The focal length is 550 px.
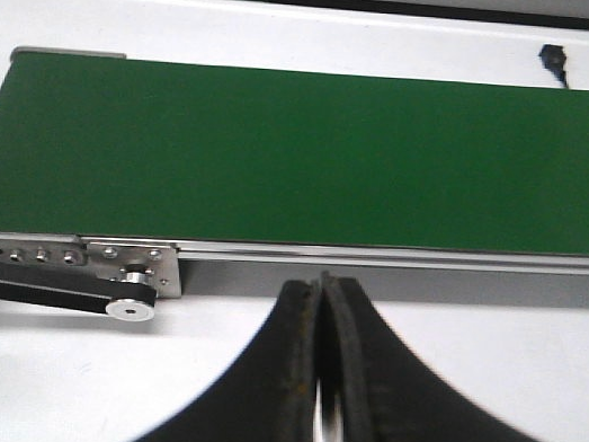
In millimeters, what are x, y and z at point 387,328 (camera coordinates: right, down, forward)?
(16, 18, 96)

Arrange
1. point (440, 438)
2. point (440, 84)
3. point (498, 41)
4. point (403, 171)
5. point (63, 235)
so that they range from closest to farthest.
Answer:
point (440, 438) → point (63, 235) → point (403, 171) → point (440, 84) → point (498, 41)

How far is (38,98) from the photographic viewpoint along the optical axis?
0.37 metres

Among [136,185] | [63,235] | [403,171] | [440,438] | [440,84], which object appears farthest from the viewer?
[440,84]

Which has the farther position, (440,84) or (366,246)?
(440,84)

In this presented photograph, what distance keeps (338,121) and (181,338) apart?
17.8 cm

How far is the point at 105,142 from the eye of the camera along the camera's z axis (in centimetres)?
35.5

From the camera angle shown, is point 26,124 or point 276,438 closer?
point 276,438

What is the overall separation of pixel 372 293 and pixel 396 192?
0.266 ft

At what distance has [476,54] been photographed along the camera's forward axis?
542mm

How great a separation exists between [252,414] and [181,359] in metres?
0.30

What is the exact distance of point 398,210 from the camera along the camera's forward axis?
34.5cm

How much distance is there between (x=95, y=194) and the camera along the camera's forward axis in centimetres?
33.3

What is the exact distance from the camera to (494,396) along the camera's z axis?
0.36 m

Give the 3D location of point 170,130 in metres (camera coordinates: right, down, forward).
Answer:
(-0.081, -0.060, 0.364)

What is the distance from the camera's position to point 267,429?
0.07 metres

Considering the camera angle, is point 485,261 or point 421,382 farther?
point 485,261

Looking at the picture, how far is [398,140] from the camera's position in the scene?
0.38 m

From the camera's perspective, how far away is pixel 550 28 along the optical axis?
575 millimetres

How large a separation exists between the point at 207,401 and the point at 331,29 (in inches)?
20.45

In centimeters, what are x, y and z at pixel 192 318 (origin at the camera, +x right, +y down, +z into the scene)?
(-6.7, 6.4, 37.1)

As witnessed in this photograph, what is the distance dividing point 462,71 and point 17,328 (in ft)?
1.41

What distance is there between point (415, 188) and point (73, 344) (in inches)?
9.24
